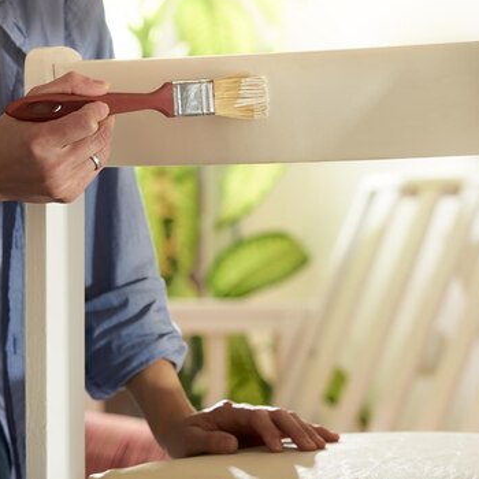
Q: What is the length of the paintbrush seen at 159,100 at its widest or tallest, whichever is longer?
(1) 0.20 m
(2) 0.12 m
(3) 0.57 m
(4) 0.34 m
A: 1
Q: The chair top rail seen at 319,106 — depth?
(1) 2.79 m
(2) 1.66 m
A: 2
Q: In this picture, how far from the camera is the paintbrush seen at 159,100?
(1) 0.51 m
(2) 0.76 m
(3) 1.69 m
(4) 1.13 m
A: 3
